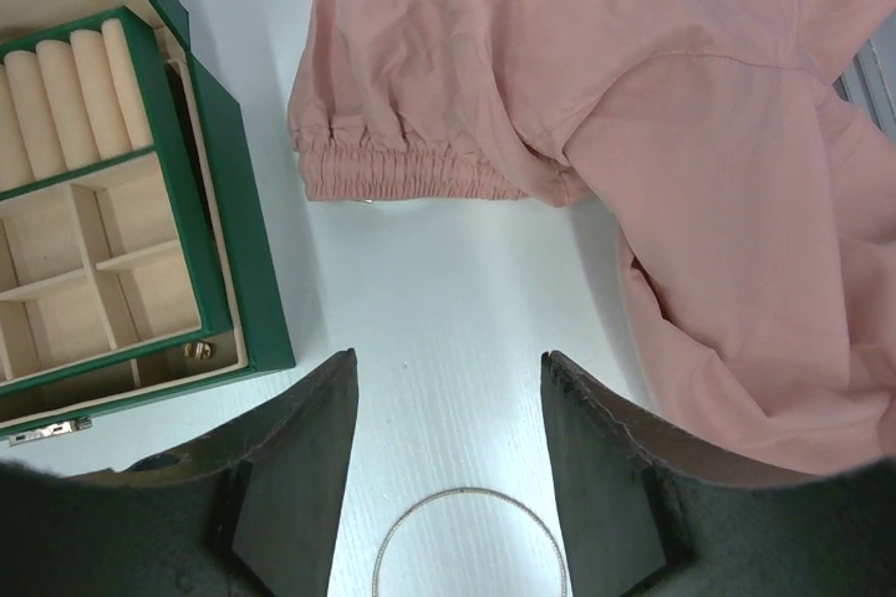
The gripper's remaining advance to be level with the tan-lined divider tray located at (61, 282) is 9.3 centimetres.
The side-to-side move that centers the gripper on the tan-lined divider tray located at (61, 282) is 19.3 centimetres left.
